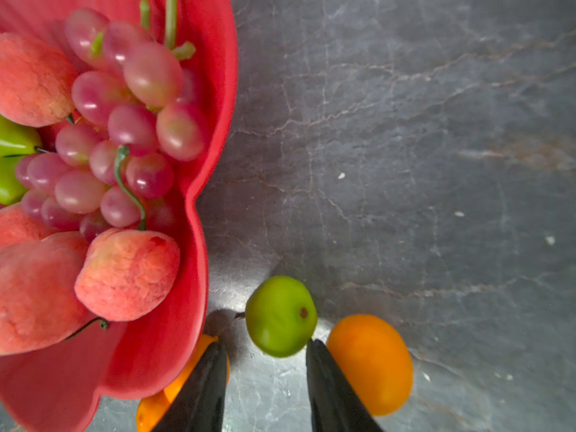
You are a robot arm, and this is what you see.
Please compare the point at (210, 374) and the point at (392, 291) and say which is nearer to the camera. The point at (210, 374).
What's the camera's distance to the point at (3, 333)? 7.8 cm.
Find the distance between the point at (332, 306) and the camera. 11.7 cm.
Determine whether the point at (518, 21) or the point at (22, 18) is closer to the camera. The point at (518, 21).
Depth reading at the point at (490, 97)? 9.6 cm.
